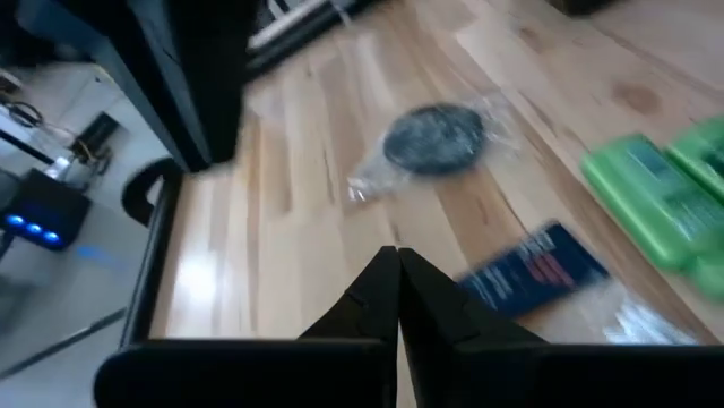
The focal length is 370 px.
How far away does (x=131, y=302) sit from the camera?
38.8cm

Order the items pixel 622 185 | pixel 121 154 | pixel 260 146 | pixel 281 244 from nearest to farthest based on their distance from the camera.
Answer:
pixel 622 185, pixel 281 244, pixel 260 146, pixel 121 154

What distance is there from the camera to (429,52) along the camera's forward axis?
0.404 m

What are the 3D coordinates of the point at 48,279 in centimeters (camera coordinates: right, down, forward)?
(-245.4, 55.5, 281.0)

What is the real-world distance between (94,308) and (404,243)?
2.659 meters

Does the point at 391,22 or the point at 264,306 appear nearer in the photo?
the point at 264,306

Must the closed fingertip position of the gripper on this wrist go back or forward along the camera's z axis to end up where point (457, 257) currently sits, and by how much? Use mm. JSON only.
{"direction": "forward", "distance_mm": 140}

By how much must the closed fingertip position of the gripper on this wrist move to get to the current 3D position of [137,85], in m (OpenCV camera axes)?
(-0.087, -0.060, 0.013)

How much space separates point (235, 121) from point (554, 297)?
0.183 metres

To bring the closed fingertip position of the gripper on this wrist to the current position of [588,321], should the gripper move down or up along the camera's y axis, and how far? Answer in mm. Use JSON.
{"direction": "down", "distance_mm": 40}

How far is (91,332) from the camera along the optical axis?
6.982 ft

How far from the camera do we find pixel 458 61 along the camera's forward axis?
0.371 meters

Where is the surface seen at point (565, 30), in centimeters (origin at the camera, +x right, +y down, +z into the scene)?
(17.7, -15.7, 32.1)

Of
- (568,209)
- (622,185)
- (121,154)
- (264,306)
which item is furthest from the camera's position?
(121,154)

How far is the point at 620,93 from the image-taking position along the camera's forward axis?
258 mm

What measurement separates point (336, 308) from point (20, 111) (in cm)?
518.6

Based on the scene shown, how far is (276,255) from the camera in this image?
0.342 meters

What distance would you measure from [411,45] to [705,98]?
0.940ft

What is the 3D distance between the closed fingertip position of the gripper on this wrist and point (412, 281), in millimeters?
28

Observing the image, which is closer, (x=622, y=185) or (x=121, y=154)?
(x=622, y=185)

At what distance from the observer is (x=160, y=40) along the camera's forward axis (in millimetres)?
113

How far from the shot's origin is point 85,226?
3.060m

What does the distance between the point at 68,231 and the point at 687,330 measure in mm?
3758

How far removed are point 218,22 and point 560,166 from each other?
22.5cm

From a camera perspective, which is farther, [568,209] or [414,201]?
[414,201]

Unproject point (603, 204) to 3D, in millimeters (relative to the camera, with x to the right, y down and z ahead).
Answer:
(145, -2, 221)

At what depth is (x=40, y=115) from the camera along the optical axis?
404.1cm
